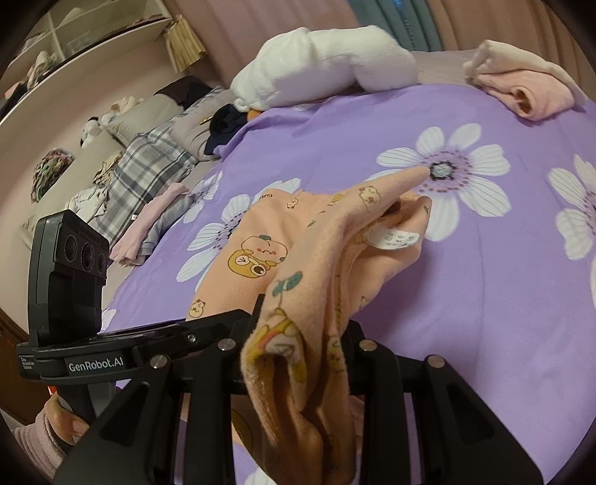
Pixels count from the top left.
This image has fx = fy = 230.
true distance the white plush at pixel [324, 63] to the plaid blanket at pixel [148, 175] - 0.725 m
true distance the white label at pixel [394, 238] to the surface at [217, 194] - 0.484 m
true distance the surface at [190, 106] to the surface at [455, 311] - 1.418 m
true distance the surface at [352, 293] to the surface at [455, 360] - 0.117 m
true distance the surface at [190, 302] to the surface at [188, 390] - 0.277 m
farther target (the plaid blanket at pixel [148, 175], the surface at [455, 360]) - The plaid blanket at pixel [148, 175]
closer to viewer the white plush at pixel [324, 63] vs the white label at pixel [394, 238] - The white label
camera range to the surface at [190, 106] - 1.019 m
